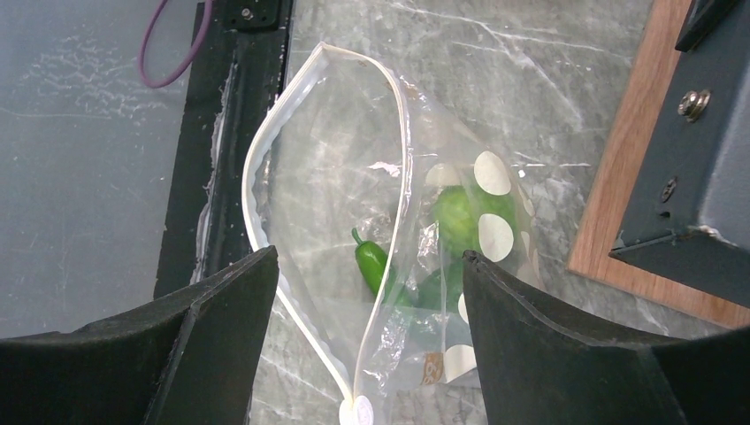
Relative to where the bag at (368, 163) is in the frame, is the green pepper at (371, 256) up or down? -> down
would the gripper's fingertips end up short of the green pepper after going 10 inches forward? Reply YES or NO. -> NO
